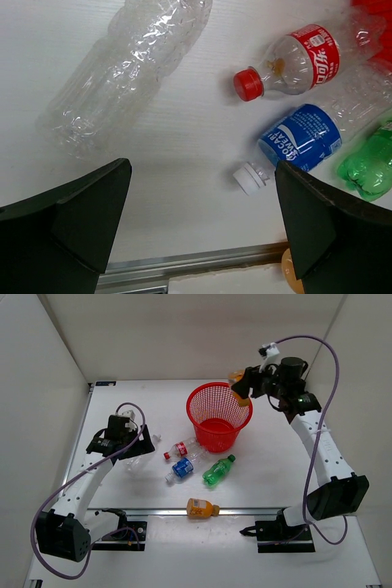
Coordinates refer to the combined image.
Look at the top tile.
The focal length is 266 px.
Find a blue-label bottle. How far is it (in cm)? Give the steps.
Location: (305, 140)
Edge pixels: (302, 106), (336, 150)
Size in the image = √((336 - 302)² + (150 - 106)²) = 56 px
Real size ≈ 5.9 cm
Distance from the camera = focal length × real size / size in the image = 266 × 5.9 / 56 = 28.0 cm
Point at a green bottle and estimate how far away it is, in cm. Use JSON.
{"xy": [385, 154], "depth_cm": 32.7}
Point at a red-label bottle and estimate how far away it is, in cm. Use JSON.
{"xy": [305, 62], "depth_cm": 24.3}
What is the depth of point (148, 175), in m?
0.287
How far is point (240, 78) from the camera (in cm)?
25.2
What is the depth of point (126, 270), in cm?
31.5
